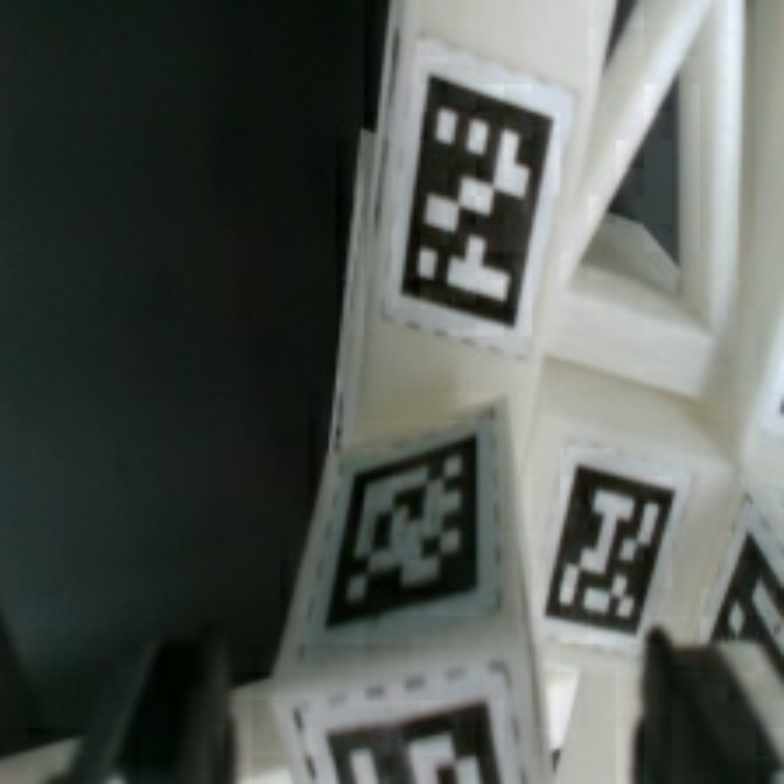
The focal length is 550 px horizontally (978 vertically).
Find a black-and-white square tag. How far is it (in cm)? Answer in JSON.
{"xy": [481, 145], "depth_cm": 8.4}
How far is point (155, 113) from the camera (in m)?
0.17
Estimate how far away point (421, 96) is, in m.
0.08
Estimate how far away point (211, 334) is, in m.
0.20
